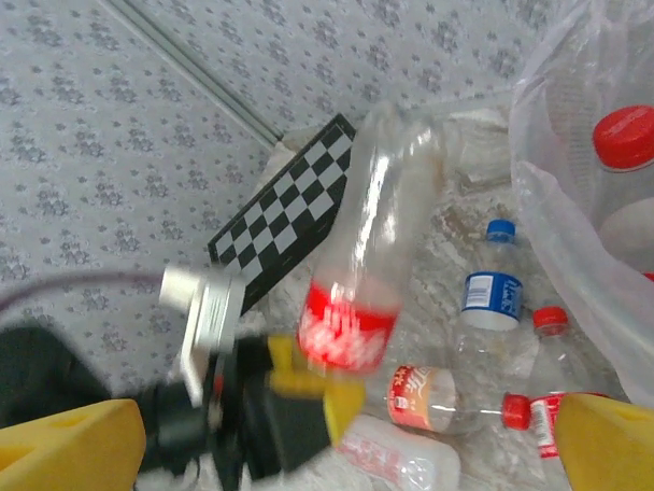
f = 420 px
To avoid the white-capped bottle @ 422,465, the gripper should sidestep left.
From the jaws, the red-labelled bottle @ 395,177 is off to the right as seen in the photo.
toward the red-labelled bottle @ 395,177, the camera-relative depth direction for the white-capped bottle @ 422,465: closer
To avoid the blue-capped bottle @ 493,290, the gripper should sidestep left.
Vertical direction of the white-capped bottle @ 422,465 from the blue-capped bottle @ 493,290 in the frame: down
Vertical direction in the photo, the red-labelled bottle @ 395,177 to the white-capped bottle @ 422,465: down.
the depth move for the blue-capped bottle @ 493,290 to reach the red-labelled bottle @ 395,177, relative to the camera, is closer
